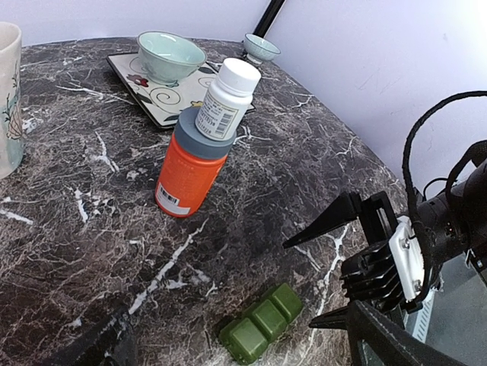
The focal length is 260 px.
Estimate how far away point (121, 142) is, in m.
0.299
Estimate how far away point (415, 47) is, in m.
0.532
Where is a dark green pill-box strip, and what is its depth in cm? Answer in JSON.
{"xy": [247, 335], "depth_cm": 19.4}
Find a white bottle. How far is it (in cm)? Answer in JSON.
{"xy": [227, 101], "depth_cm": 17.3}
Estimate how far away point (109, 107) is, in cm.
32.8
